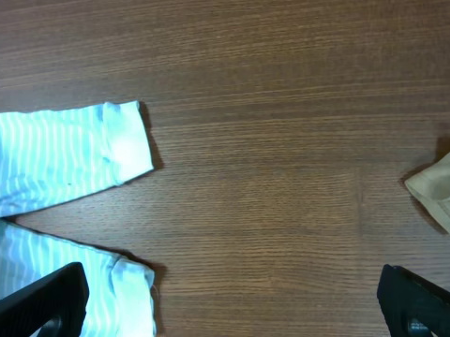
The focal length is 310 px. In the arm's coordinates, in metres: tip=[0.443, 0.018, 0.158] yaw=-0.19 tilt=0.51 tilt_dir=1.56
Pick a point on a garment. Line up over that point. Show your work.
Garment: at (29, 160)
Where the gripper would land: (260, 222)
Offset right in the picture: about -0.223 m
Offset up in the picture: about 0.054 m
Picture right, in the arm's axes = (cos(yaw), sin(yaw)) = (cos(-0.19), sin(-0.19)) = (0.982, -0.189)
Picture up, in the arm's axes = (-sin(yaw), cos(yaw)) = (0.189, 0.982)
Move = offset right * picture right + offset up * picture up = -0.223 * (0.982, -0.189) + 0.054 * (0.189, 0.982) = (-0.209, 0.095) m
Goal = tip + move = (0.443, 0.018) + (-0.209, 0.095) = (0.234, 0.113) m
Distance to move = sqrt((-0.209)^2 + 0.095^2) = 0.230 m
Already lined up (within 0.02 m)? 0.230 >= 0.02, so no
